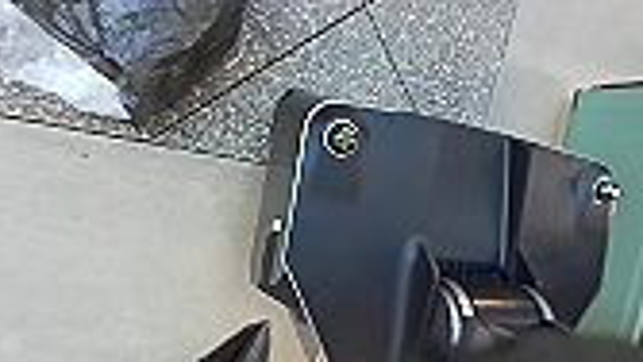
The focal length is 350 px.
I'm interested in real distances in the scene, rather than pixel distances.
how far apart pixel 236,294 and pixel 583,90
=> about 1.047 metres
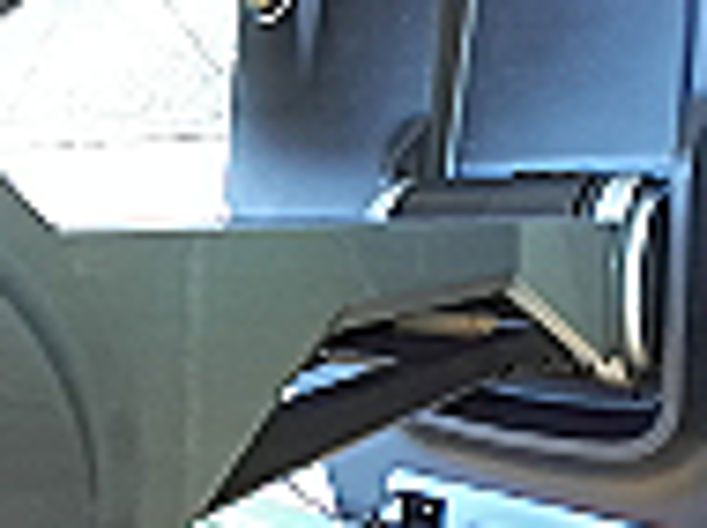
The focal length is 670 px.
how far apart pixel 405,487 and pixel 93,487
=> about 0.425 metres
